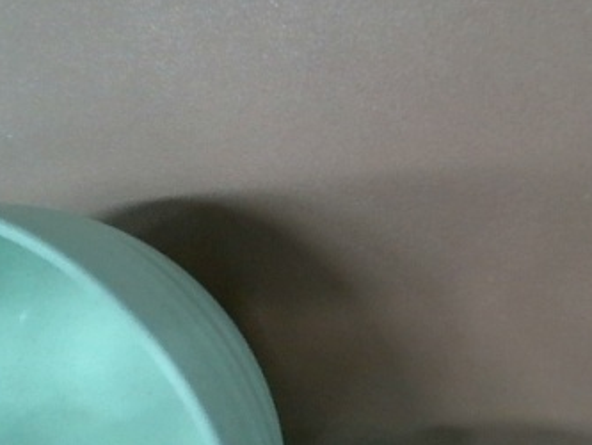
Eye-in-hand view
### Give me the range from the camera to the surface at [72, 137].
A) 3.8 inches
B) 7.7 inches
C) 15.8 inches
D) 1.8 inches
B

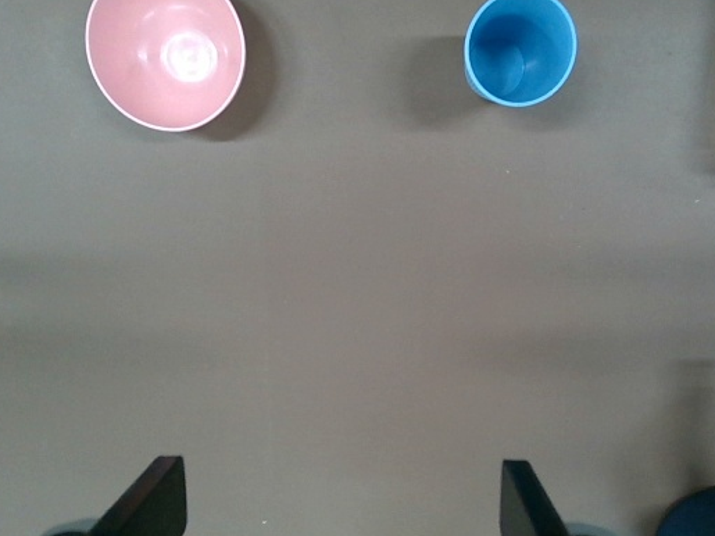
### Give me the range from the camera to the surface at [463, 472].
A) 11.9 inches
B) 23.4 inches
B

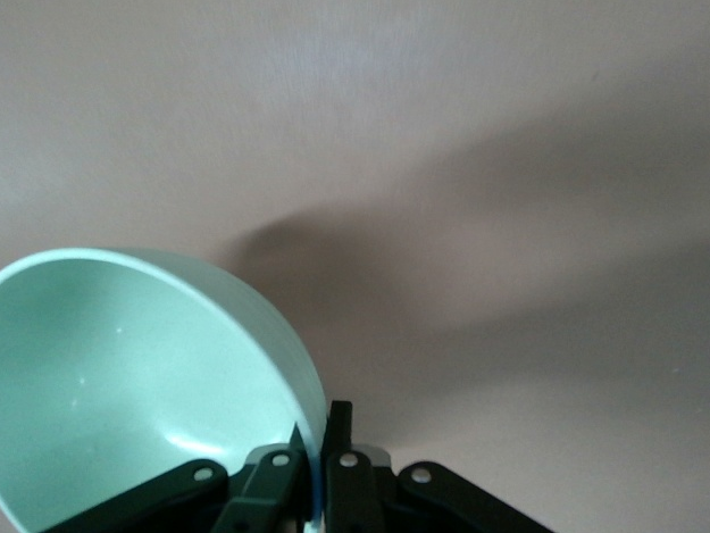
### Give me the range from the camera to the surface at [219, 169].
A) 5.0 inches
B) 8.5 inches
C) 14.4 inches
B

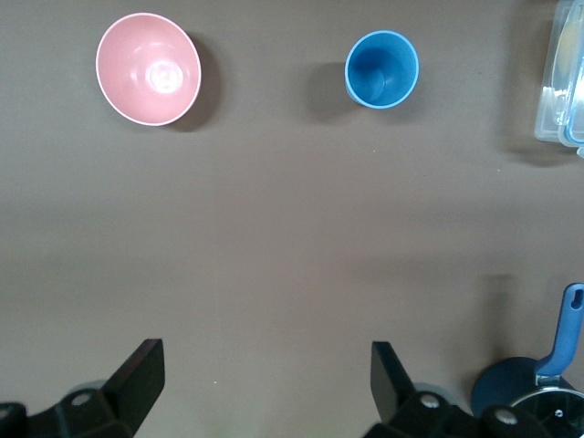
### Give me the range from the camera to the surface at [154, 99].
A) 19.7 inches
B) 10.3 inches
A

